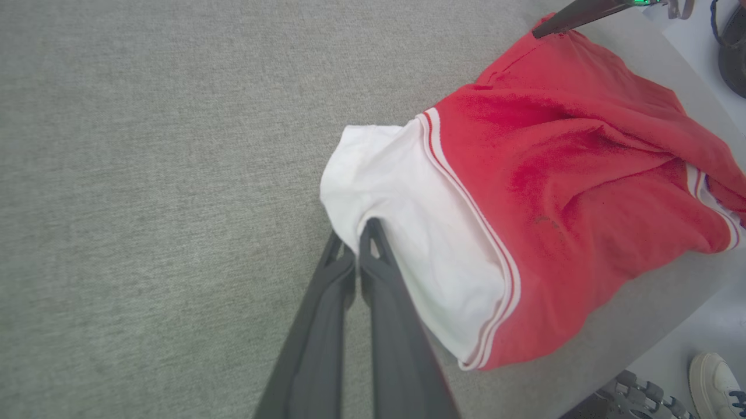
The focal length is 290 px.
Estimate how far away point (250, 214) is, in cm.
15.3
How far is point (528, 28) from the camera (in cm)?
29.1
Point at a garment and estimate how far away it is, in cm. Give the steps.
Pixel: (594, 184)
Opposite edges: (474, 83), (597, 307)
Apparent span = √((597 - 474)² + (307 - 83)²) = 256 px
Actual span ≈ 18.6 cm
Distance from the camera = focal length × actual span / apparent span = 290 × 18.6 / 256 = 21.1 cm
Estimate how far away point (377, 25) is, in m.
0.234
